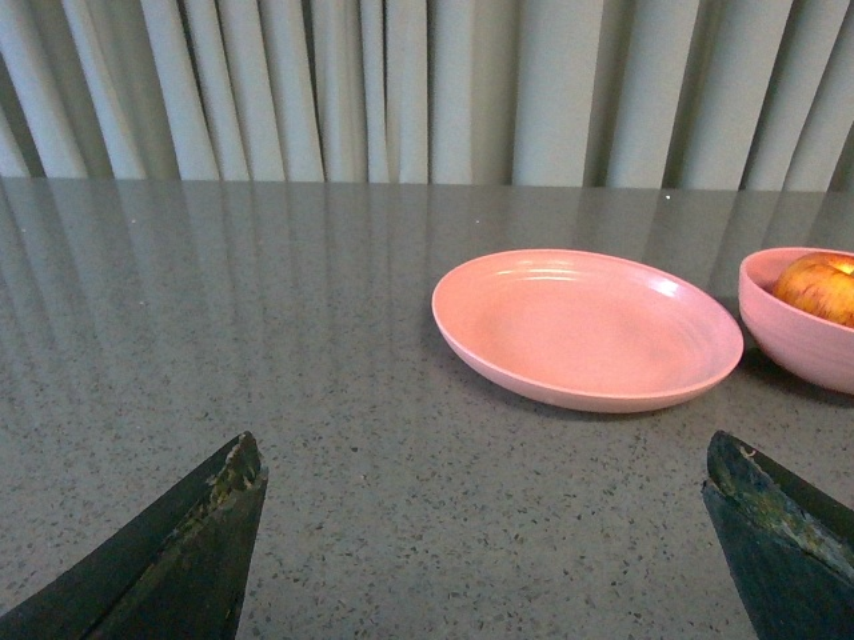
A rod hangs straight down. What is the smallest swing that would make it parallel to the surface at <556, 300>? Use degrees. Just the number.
87
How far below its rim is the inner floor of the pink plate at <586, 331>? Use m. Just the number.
0.023
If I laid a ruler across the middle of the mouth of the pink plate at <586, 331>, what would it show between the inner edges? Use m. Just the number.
0.189
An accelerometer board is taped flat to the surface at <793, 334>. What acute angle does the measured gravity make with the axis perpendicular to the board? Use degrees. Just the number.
74
